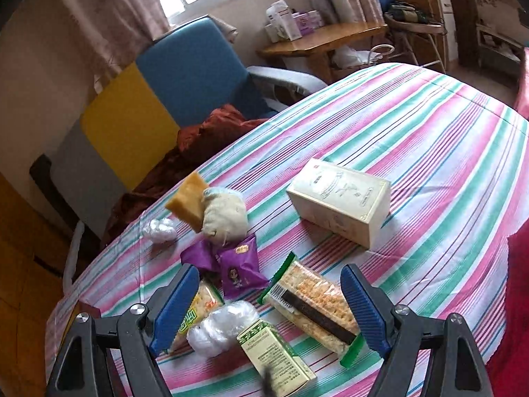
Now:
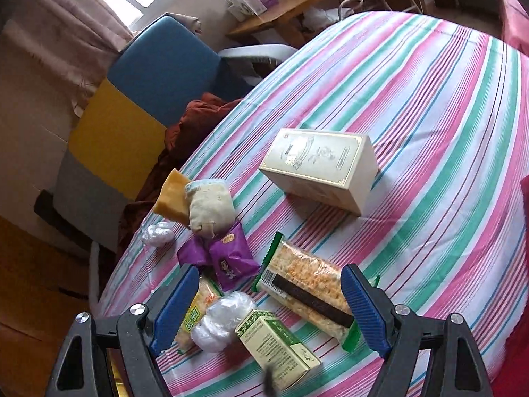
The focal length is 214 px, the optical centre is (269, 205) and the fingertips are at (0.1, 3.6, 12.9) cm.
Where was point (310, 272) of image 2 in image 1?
[320, 292]
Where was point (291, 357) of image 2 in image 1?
[294, 367]
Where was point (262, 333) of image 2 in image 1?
[266, 342]
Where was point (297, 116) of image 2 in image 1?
[321, 149]
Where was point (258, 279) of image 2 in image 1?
[266, 291]
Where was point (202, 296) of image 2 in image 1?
[202, 300]
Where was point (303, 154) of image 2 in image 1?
[331, 186]
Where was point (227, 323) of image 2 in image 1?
[228, 330]
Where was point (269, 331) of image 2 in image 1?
[274, 341]
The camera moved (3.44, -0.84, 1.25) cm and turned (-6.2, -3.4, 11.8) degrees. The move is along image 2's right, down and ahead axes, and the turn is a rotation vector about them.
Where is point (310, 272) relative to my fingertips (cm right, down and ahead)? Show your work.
Match in image 1: (320, 292)
Lens distortion: too large to triangulate
Depth ~ 16.2 cm
Right of the camera ~ 3.3 cm
Down from the camera ~ 5.3 cm
From the fingertips = (right, down, depth) - fingertips = (3.3, 5.3, 16.2) - (0.1, 3.6, 12.9) = (3.2, 1.7, 3.3) cm
Between the fingers? no
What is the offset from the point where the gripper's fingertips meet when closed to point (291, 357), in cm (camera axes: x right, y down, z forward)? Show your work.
Match in image 1: (294, 367)
Lens distortion: too large to triangulate
Depth ~ 12.8 cm
Right of the camera ~ 1.6 cm
Down from the camera ~ 11.2 cm
From the fingertips = (right, down, depth) - fingertips = (1.6, 11.2, 12.8) - (0.1, 3.6, 12.9) = (1.5, 7.6, -0.1) cm
Between the fingers? no
